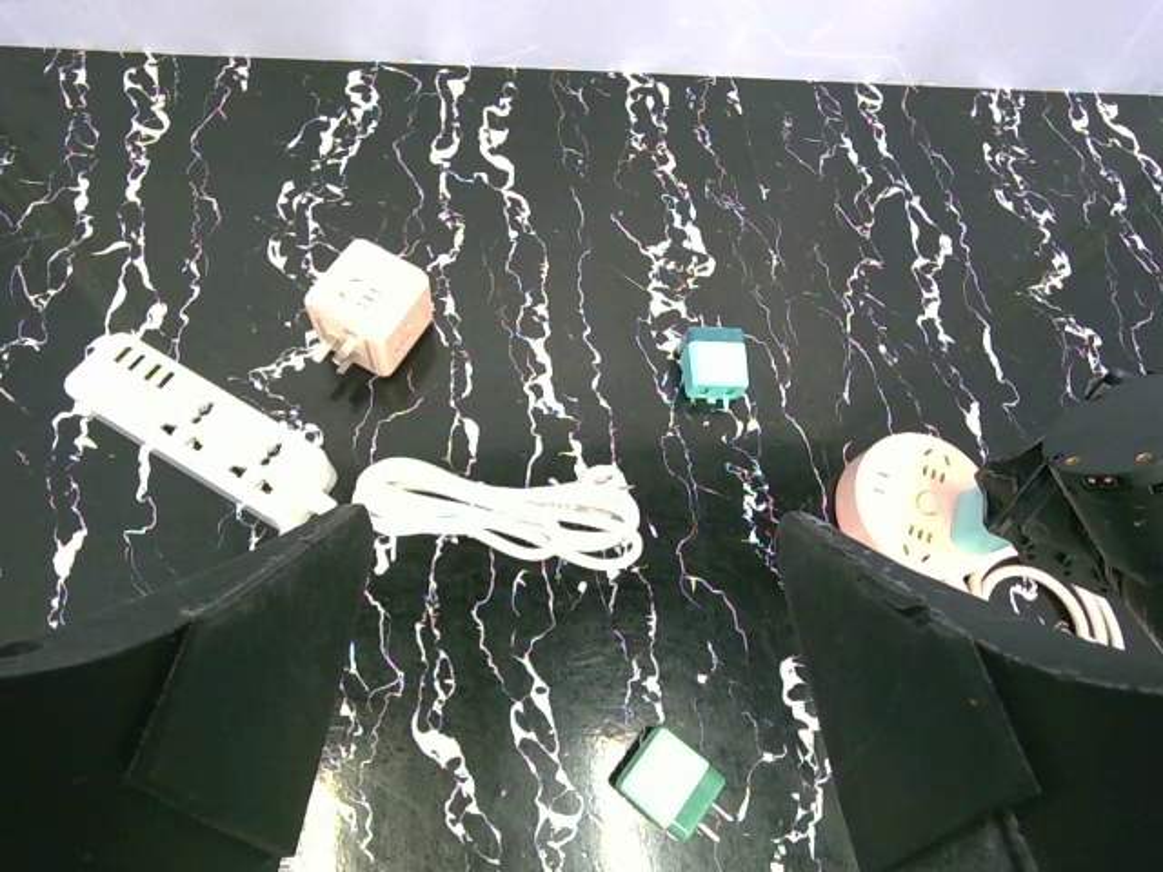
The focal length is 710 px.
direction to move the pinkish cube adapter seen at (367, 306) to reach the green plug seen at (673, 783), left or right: right
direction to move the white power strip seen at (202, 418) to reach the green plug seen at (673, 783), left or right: right
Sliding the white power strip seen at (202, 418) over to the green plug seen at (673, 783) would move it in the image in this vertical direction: down.
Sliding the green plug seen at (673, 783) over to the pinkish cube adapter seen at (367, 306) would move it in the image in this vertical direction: up.
